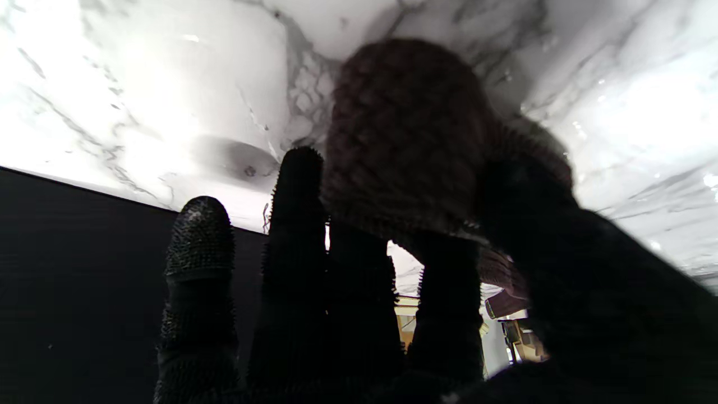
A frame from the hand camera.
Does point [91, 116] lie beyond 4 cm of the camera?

Yes

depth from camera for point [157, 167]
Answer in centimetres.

About 12.7 cm from the camera.

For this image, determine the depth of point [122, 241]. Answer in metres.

Maybe 0.147 m.

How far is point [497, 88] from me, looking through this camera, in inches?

It's 3.8 in away.

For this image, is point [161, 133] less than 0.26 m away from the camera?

Yes

